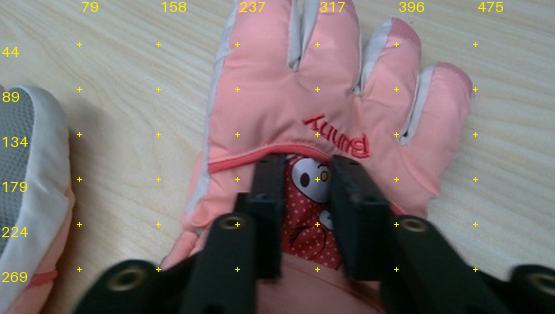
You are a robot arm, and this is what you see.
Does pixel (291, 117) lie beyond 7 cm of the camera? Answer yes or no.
yes
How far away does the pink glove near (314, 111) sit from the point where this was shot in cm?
About 10.1 cm.
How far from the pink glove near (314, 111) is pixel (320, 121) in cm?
About 0.4 cm, straight-line.
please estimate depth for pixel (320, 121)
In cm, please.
Close to 10.1 cm.
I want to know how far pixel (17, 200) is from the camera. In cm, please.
Roughly 10.6 cm from the viewpoint.
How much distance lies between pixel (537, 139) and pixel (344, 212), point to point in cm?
~11.6 cm
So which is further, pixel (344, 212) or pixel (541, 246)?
I think pixel (541, 246).
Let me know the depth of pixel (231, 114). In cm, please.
It's 9.9 cm away.
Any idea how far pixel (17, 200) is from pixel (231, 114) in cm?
Looks like 8.8 cm.
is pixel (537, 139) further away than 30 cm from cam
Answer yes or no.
no
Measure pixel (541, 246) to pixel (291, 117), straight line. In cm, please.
Approximately 11.2 cm.
